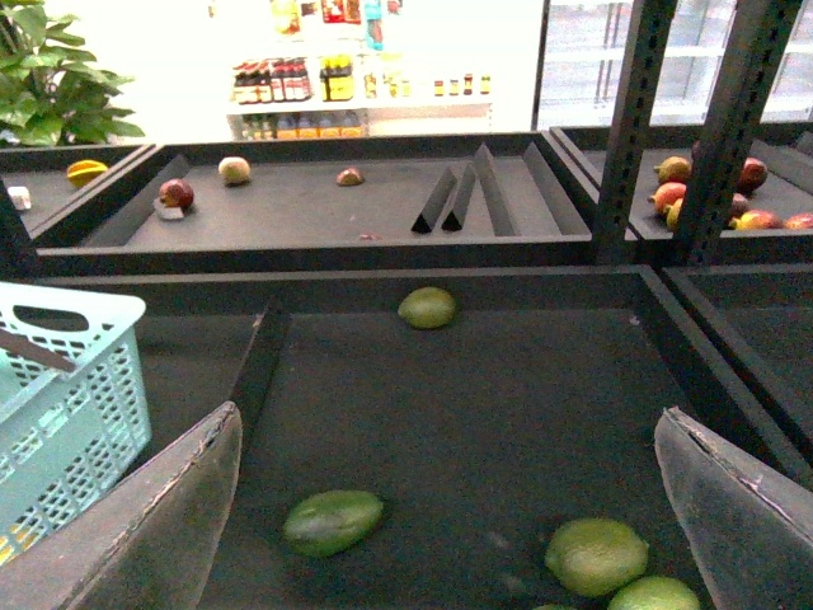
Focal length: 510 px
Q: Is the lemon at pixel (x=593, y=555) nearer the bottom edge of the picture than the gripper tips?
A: yes
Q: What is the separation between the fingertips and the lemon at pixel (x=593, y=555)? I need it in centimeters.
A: 41.5
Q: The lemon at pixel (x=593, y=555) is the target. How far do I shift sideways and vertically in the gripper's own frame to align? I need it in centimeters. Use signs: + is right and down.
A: (15.4, 33.3)
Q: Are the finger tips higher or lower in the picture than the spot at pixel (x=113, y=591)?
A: higher
